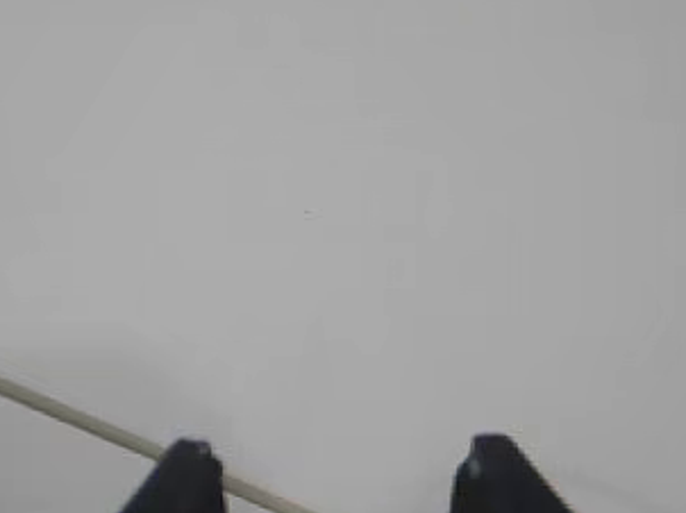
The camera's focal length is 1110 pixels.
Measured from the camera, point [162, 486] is 10.4 cm away.
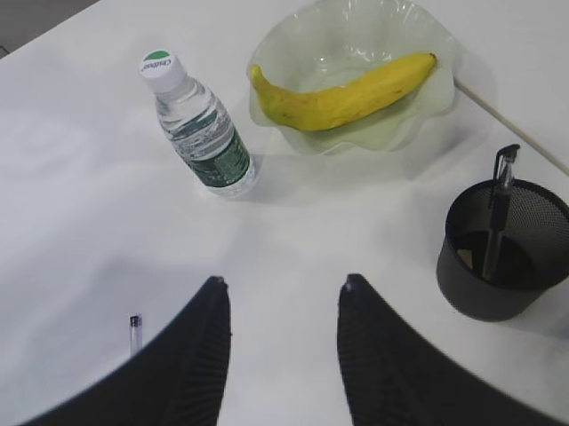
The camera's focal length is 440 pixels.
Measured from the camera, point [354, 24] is 51.3 cm away.
